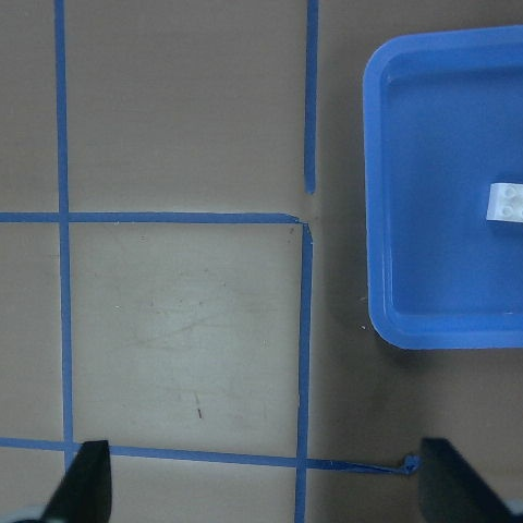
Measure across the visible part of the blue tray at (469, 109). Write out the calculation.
Actual span ≈ 26.2 cm
Edge pixels: (469, 31), (469, 347)
Span in the image = 347 - 31 = 316 px
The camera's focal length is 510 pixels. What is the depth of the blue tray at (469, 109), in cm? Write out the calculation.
Depth = focal length * actual span / span in the image = 510 * 26.2 / 316 = 42.3 cm
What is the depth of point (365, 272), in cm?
47.1
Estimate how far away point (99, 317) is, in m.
0.51
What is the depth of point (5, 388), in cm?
53.2
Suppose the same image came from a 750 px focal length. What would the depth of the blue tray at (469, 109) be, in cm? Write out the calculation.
Depth = focal length * actual span / span in the image = 750 * 26.2 / 316 = 62.2 cm
